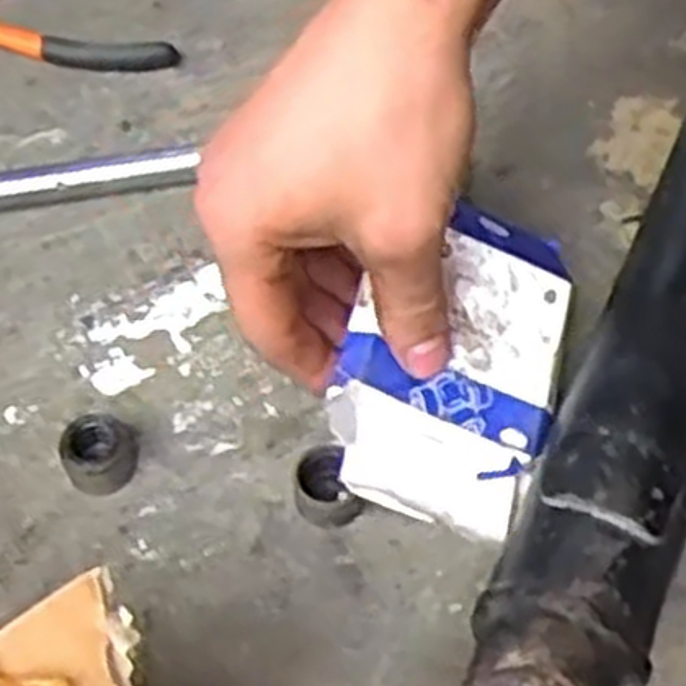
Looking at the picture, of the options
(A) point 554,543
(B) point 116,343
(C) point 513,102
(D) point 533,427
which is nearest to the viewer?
(A) point 554,543

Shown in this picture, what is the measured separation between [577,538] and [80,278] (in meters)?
0.230

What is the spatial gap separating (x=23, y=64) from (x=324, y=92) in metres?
0.248

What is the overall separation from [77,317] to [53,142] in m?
0.094

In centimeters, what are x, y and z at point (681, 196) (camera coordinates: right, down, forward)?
(11.6, -5.0, 42.8)

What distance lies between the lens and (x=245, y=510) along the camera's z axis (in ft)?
1.417

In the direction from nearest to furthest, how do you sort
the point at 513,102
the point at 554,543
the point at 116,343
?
the point at 554,543, the point at 116,343, the point at 513,102

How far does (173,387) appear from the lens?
463 mm

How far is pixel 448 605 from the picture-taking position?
412 mm

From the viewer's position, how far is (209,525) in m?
0.430

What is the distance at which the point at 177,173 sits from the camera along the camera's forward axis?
1.680ft

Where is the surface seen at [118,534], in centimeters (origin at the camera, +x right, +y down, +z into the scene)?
(-7.6, 6.5, 42.8)

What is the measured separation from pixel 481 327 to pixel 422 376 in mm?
32

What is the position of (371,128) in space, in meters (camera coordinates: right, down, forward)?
(0.008, -0.060, 0.347)

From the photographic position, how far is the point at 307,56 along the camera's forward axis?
35.6 centimetres

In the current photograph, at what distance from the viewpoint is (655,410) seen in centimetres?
38.6

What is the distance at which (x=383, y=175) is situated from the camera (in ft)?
1.153

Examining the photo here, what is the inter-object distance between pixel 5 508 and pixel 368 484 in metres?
0.129

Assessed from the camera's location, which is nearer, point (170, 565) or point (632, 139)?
point (170, 565)

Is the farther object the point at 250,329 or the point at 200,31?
the point at 200,31

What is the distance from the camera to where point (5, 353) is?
472mm

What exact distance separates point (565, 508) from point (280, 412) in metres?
0.126

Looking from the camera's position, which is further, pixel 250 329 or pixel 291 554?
pixel 291 554
